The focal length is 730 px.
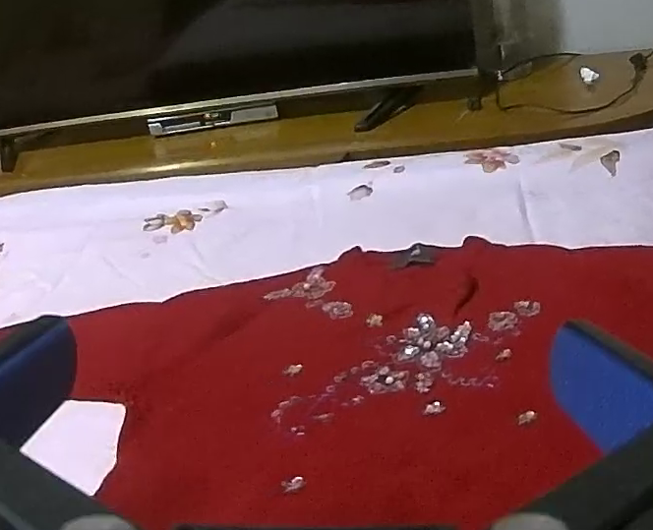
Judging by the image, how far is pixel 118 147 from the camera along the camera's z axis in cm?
147.0

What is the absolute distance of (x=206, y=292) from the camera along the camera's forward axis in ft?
2.314

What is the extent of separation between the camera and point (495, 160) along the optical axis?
2.915 feet

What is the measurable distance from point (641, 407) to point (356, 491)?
376mm

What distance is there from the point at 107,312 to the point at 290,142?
703mm

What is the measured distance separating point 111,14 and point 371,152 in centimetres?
59.3

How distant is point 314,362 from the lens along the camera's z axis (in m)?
0.581

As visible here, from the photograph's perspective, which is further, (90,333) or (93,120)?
(93,120)

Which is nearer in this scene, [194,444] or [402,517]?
[402,517]

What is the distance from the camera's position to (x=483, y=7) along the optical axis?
1.343m

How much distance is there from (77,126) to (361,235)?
991 mm

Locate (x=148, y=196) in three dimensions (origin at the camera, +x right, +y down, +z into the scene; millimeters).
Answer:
(-239, -89, 959)

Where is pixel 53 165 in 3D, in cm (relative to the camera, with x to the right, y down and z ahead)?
(-57.0, -19.6, 144.3)

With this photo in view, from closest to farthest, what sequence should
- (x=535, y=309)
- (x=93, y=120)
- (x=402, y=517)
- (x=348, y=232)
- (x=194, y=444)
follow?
(x=402, y=517) < (x=194, y=444) < (x=535, y=309) < (x=348, y=232) < (x=93, y=120)

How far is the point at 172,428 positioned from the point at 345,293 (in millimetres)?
214

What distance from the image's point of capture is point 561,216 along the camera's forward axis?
0.742m

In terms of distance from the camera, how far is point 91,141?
5.028 ft

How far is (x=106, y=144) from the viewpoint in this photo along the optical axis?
1498 mm

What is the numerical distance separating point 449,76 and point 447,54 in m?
0.043

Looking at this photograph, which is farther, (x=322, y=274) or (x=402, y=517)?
(x=322, y=274)

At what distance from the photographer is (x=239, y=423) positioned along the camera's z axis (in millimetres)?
532

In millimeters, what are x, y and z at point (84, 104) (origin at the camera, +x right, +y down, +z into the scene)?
(-510, -326, 1447)

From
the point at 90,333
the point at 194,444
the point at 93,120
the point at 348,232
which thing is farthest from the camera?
the point at 93,120
